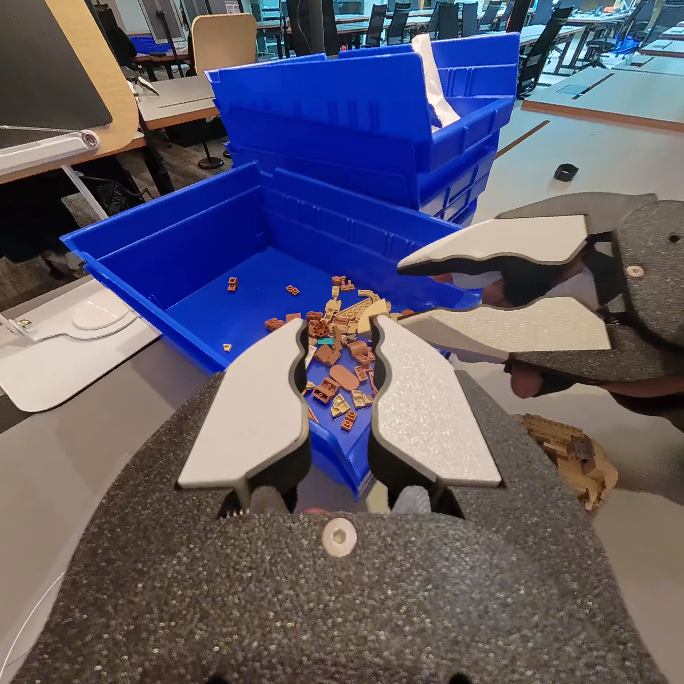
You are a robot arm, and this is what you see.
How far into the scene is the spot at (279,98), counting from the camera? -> Around 28.7 cm
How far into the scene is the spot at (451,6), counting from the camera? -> Around 330.5 cm
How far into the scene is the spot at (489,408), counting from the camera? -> Around 8.0 cm
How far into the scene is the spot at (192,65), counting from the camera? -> Around 230.0 cm
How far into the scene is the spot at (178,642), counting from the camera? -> Around 3.9 cm
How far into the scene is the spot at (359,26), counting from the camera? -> Around 417.2 cm
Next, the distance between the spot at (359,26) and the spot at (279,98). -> Around 583.1 cm
